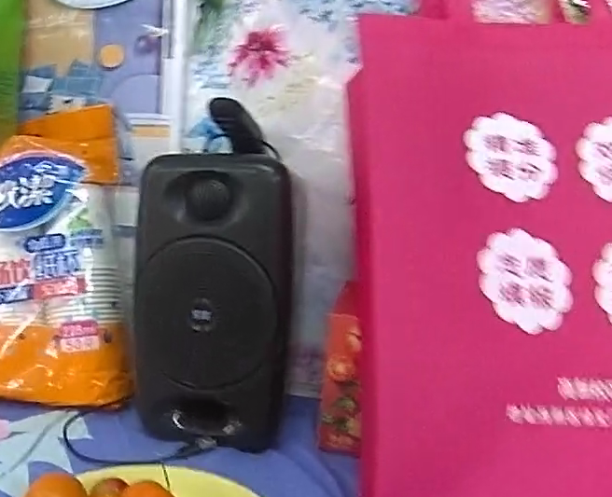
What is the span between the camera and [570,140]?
1.647 ft

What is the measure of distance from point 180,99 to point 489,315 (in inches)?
13.83

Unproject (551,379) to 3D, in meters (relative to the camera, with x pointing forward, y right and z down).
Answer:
(0.434, 0.165, 0.081)

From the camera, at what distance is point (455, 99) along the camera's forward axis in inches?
20.29

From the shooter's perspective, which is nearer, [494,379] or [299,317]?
[494,379]

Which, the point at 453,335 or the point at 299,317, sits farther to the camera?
the point at 299,317

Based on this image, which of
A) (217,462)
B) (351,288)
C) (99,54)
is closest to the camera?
(217,462)

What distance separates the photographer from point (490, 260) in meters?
0.46

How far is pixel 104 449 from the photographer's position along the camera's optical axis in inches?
20.34

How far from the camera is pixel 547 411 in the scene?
0.43 meters

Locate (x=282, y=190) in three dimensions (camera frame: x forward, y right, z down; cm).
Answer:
(52.0, -1.7, -4.3)

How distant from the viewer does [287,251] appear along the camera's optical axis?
0.53 m

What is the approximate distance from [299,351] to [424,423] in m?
0.26

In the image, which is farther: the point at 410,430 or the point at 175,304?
the point at 175,304

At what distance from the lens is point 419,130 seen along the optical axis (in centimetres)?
50.1

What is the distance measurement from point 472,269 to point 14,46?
0.47 m

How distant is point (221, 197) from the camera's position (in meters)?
0.53

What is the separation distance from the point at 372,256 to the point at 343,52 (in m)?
0.24

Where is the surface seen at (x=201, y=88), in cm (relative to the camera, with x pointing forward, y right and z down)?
(63.1, -9.2, -15.1)

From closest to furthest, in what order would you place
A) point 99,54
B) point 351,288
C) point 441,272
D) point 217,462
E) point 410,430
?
1. point 410,430
2. point 441,272
3. point 217,462
4. point 351,288
5. point 99,54

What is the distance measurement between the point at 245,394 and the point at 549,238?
10.17 inches

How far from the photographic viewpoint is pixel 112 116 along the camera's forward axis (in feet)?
2.10

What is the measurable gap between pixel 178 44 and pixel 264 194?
0.677ft
